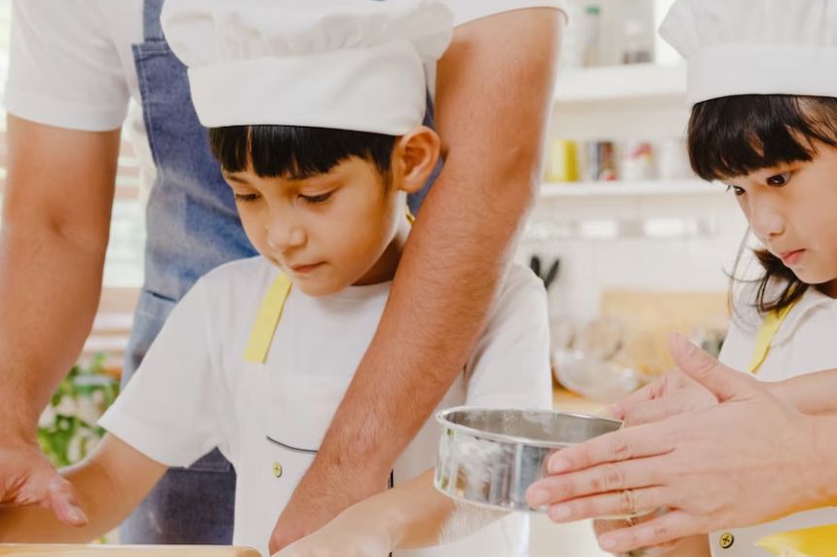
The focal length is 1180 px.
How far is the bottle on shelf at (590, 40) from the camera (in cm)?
332.4
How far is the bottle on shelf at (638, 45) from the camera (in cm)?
324.0
